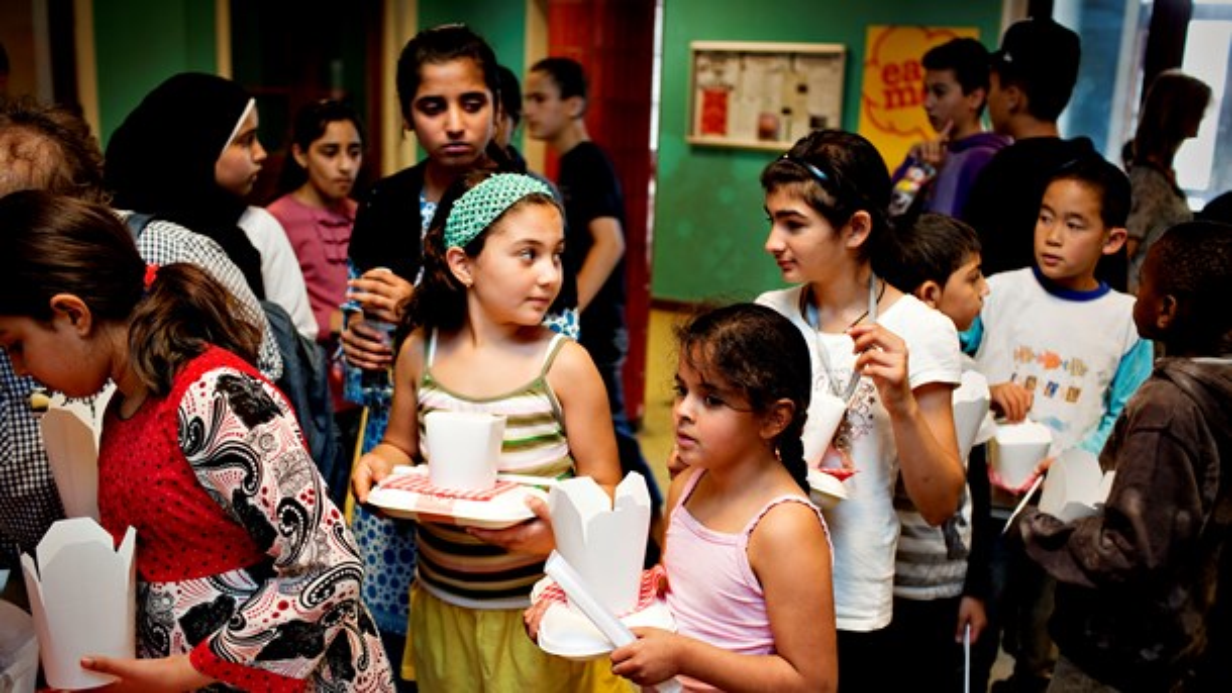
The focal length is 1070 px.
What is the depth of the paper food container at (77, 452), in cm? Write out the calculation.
Edges: (110, 384), (93, 519)
Physical size ≈ 18.6 cm
Size in the image = √((110 - 93)² + (519 - 384)²) = 136 px
Distance from the camera = focal length × physical size / size in the image = 1070 × 18.6 / 136 = 146.3 cm
